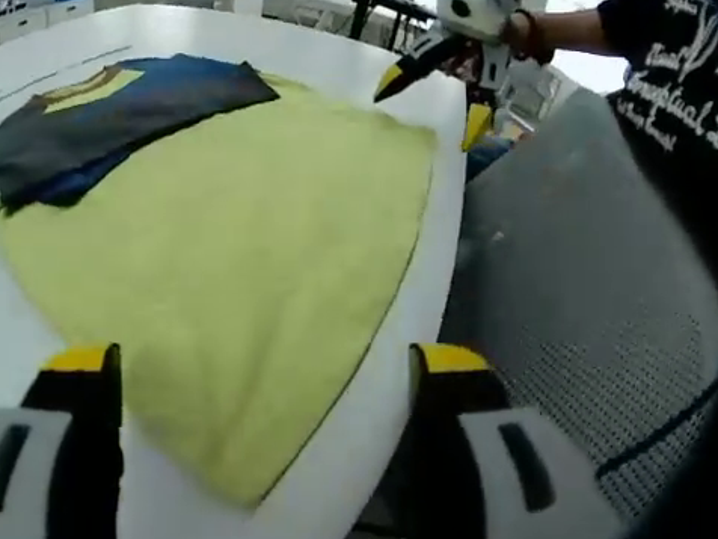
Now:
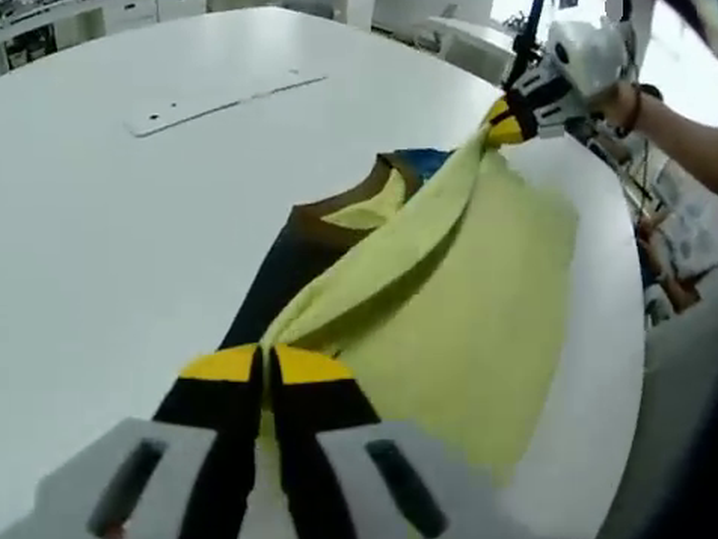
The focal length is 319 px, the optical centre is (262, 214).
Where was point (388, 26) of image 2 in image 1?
[275, 12]
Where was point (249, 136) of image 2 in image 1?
[52, 89]
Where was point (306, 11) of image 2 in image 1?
[189, 6]
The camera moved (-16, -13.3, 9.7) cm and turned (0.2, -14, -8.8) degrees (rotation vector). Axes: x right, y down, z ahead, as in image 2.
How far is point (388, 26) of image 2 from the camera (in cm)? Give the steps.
Match in image 1: (275, 12)
Lens distortion: too large to triangulate
Estimated depth ≈ 411.6 cm
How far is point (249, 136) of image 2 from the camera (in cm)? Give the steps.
Match in image 1: (52, 89)
Lens distortion: too large to triangulate
Estimated depth ≈ 31.3 cm
